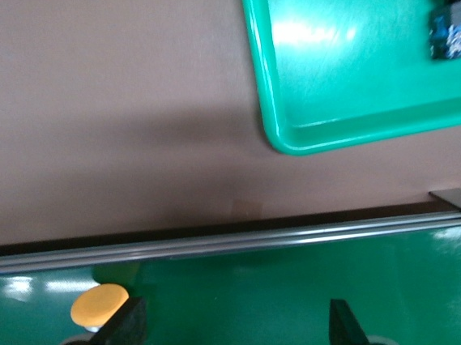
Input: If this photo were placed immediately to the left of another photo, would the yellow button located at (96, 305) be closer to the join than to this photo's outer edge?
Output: No.
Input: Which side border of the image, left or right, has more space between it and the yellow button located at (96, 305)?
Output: Right.
